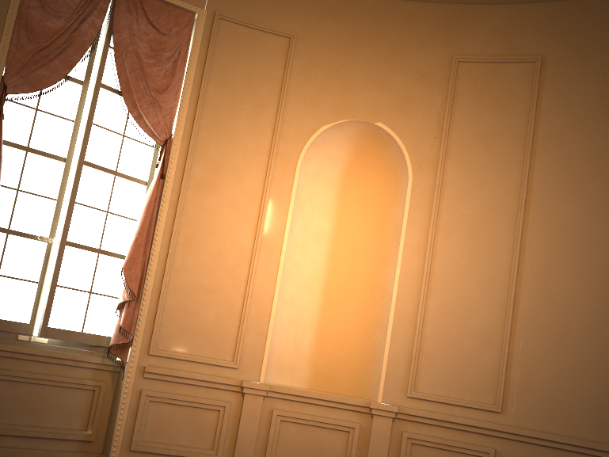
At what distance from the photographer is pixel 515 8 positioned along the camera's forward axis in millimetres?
5841

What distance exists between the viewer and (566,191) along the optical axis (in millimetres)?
5305

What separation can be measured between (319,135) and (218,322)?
5.78 ft

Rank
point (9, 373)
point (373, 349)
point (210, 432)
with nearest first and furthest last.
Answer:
point (9, 373) → point (210, 432) → point (373, 349)

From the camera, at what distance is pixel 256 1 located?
595 centimetres

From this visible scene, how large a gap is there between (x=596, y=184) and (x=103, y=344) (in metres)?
3.90

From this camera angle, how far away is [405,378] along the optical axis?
541 centimetres

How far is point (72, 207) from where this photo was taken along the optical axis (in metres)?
5.21

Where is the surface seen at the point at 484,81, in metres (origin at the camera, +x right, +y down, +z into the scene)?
(1.47, -1.20, 5.79)

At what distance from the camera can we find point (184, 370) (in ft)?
17.6

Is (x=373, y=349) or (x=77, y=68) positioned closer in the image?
(x=77, y=68)

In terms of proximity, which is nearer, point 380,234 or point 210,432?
point 210,432

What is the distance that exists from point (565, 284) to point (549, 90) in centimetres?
156

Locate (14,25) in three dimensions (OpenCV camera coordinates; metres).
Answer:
(-2.02, -1.41, 4.93)

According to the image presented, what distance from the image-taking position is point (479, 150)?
18.6ft

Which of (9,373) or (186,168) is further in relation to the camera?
(186,168)

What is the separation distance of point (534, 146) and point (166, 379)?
11.0 feet

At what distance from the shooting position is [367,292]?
19.6ft

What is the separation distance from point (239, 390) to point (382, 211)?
76.7 inches

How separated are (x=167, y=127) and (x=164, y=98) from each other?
23 centimetres

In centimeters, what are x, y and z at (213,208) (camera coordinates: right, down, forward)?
(-73, -16, 560)

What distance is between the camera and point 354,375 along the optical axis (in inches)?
230

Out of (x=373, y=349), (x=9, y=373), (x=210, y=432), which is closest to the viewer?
(x=9, y=373)
